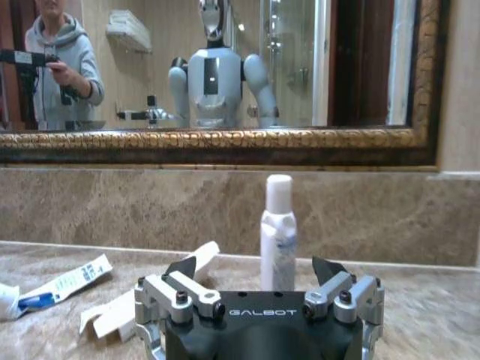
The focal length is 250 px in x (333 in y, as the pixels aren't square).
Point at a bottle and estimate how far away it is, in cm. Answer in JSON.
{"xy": [279, 221], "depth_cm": 25.4}
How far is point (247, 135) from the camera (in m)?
0.422
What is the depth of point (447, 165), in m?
0.406
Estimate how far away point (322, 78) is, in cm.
174.3
